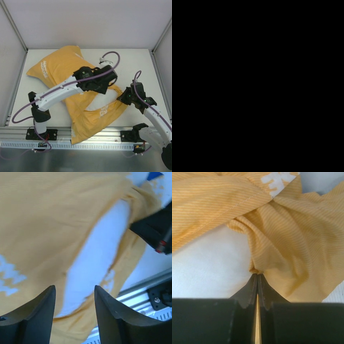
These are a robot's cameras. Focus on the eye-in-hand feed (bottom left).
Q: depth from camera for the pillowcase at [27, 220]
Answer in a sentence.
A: The distance from the camera to the pillowcase at [27, 220] is 234 millimetres.
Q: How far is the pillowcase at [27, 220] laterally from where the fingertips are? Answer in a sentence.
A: Lining my fingers up with the pillowcase at [27, 220] takes a sideways move of 70 millimetres to the left.
